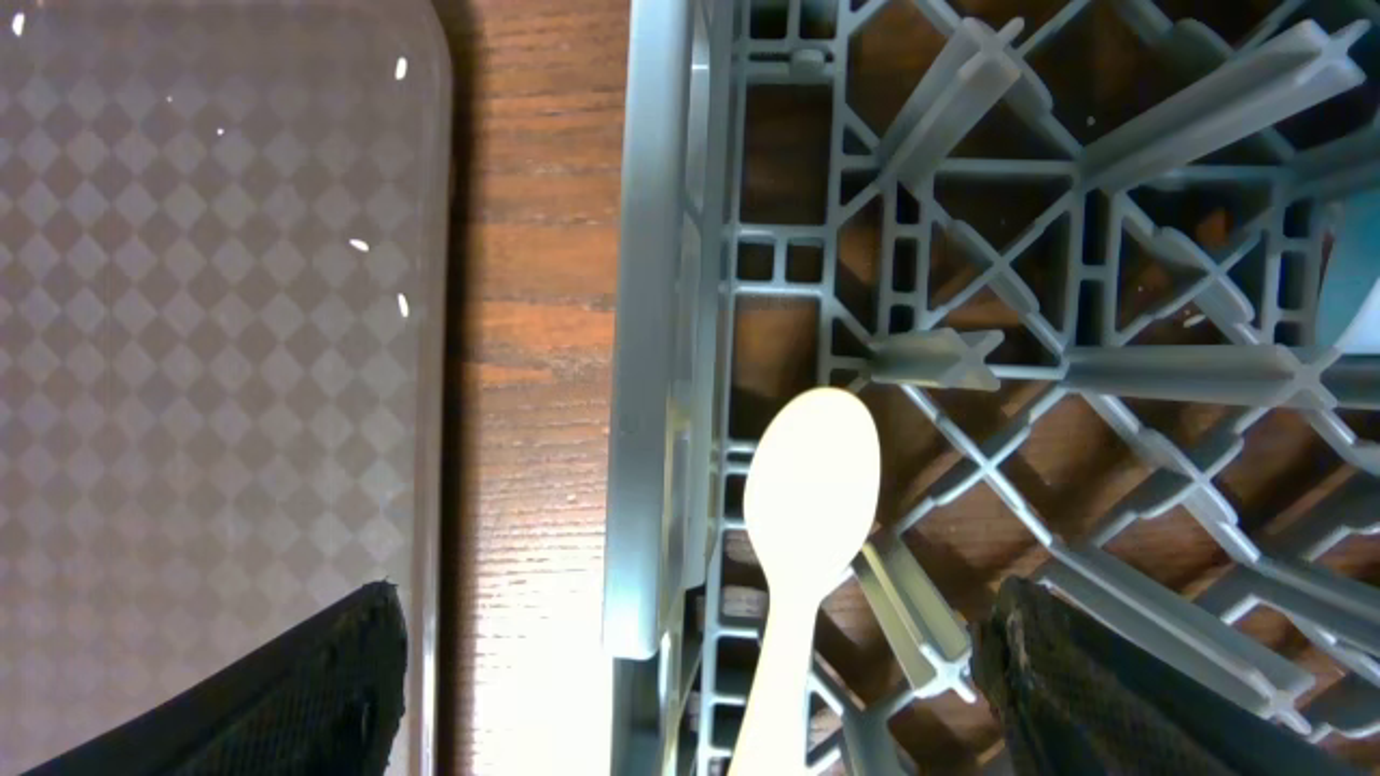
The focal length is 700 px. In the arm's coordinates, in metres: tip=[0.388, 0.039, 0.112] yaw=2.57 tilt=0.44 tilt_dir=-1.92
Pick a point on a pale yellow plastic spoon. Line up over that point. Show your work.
Pale yellow plastic spoon: pixel (816, 462)
Where the gripper would land: (713, 536)
Error right in the picture ≈ 0.024 m
Error up in the picture ≈ 0.017 m
Picture right, in the arm's axes = (cos(yaw), sin(yaw)) = (cos(2.57), sin(2.57)) = (-0.841, 0.541)
Picture up, in the arm's axes = (-sin(yaw), cos(yaw)) = (-0.541, -0.841)
Move = error right * picture right + error up * picture up = 0.024 * (-0.841, 0.541) + 0.017 * (-0.541, -0.841) = (-0.029, -0.001) m
Target = tip + move = (0.388, 0.039) + (-0.029, -0.001) = (0.359, 0.038) m
Length of the move = sqrt((-0.029)^2 + (-0.001)^2) = 0.029 m
Already lined up (within 0.02 m)? 0.029 >= 0.02, so no
